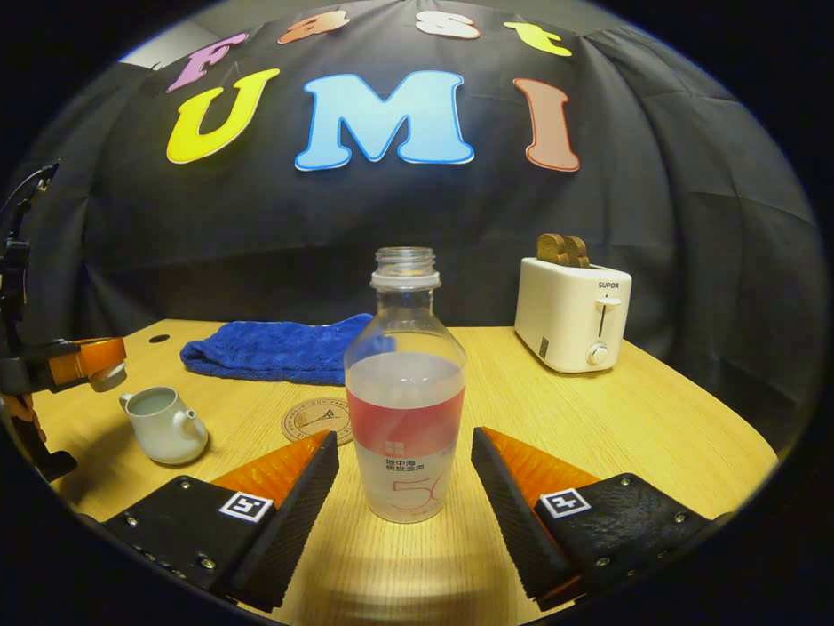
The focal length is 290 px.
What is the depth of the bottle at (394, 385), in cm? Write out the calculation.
Physical size ~ 4.9 cm
Opposite edges: (345, 385), (464, 385)
Size in pixels = 464 - 345 = 119 px
Depth = focal length * physical size / size in pixels = 290 * 4.9 / 119 = 11.9 cm
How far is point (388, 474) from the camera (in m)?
0.118
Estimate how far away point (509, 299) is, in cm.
53.3
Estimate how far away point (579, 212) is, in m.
0.474
